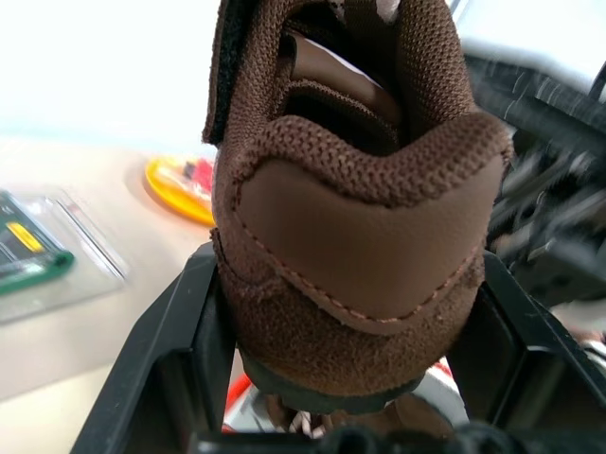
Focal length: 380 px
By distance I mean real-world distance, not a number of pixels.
Input: Please compute the straight-line distance between the spot at (383,378) and the spot at (365,380). Tell me briefly.
Output: Around 4 mm, point to point.
Input: In this picture, how far from the camera is the spot at (383,378)? Tell me briefly.
Output: Looks like 67 mm.
Input: Determine whether the spot at (449,63) is positioned farther from the camera than the spot at (16,365).
Output: No.
Input: what depth is the spot at (365,380) at
Tell me briefly.
Output: Depth: 67 mm.
